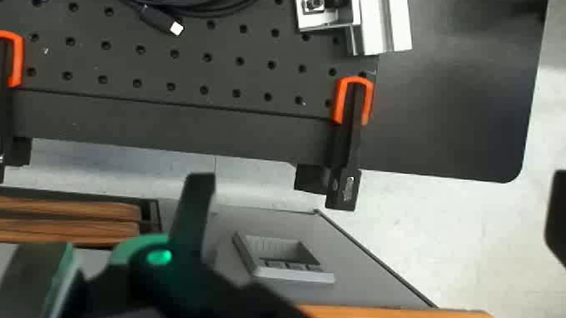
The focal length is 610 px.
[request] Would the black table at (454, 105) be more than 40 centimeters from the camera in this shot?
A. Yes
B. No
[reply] A.
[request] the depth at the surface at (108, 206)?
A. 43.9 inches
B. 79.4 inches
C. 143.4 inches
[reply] A.
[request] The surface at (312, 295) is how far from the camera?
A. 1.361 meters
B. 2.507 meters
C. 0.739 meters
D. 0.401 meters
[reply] C.
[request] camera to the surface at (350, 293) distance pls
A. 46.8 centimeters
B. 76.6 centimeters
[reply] B.
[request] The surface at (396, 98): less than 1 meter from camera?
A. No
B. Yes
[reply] B.
